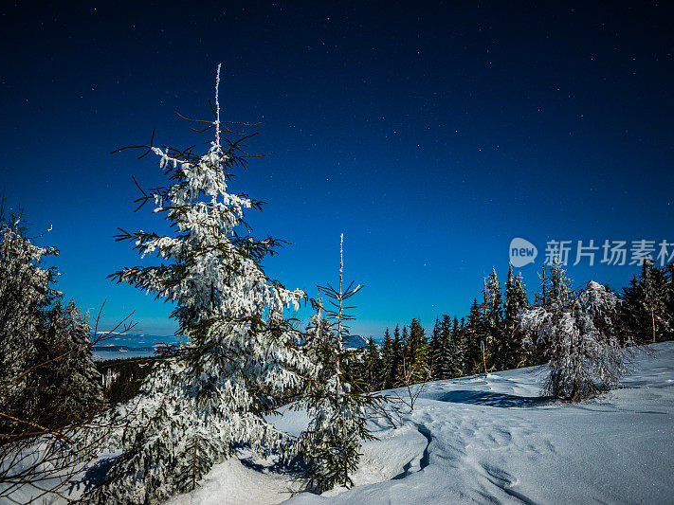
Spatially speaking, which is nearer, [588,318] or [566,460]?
[566,460]

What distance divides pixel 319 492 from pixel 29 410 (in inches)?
184

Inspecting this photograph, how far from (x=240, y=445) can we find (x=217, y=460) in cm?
288

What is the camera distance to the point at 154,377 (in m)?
4.93

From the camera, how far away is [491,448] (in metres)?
5.92

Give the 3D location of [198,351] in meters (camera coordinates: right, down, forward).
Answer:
(-2.23, 1.61, 4.85)

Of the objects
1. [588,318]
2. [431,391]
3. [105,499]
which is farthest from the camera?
[431,391]

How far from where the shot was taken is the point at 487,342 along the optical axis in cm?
3241

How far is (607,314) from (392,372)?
1285 inches

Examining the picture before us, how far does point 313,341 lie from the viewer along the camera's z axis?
584 cm

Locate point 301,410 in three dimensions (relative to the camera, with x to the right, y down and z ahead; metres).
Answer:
(-1.62, 7.29, 13.80)

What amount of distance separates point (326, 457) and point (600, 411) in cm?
712

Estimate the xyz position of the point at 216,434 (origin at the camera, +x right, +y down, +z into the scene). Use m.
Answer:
(-2.00, 3.03, 5.00)

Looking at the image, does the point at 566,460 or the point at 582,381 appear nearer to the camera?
the point at 566,460

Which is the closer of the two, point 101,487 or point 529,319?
point 101,487

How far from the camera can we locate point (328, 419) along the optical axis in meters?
5.51

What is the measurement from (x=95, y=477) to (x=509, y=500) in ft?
24.0

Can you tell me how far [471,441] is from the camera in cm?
648

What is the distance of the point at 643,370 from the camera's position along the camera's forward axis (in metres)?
12.6

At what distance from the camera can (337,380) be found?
18.2 ft

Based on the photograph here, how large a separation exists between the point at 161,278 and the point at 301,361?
9.44 ft

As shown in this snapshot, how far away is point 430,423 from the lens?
27.9ft

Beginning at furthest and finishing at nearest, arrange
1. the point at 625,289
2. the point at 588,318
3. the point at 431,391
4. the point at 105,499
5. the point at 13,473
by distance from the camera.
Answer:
the point at 625,289, the point at 431,391, the point at 588,318, the point at 13,473, the point at 105,499
